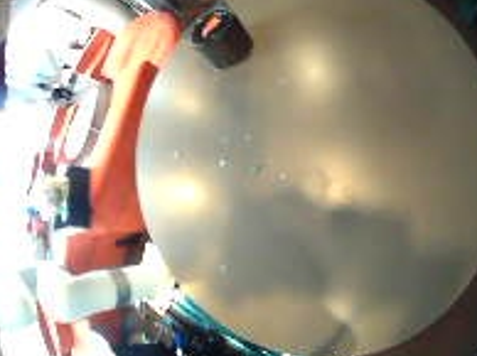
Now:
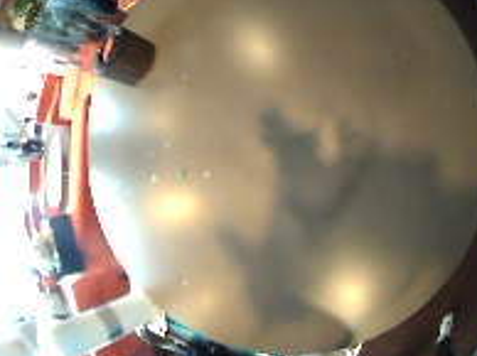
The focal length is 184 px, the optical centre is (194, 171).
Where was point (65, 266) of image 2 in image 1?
[70, 217]
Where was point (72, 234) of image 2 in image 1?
[87, 189]
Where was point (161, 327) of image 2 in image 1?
[162, 305]
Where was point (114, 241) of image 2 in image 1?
[149, 210]
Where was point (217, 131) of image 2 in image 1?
[304, 141]
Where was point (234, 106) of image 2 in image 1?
[326, 126]
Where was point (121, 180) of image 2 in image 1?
[180, 154]
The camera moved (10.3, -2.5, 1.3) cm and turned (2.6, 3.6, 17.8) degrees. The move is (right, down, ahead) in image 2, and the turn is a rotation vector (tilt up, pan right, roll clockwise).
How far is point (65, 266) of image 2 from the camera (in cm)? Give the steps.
Same point in image 1: (70, 217)
Lens distortion: too large to triangulate
Estimated depth ≈ 78.8 cm
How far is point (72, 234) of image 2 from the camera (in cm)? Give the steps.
Same point in image 1: (87, 189)
Lens distortion: too large to triangulate
Estimated depth ≈ 93.8 cm
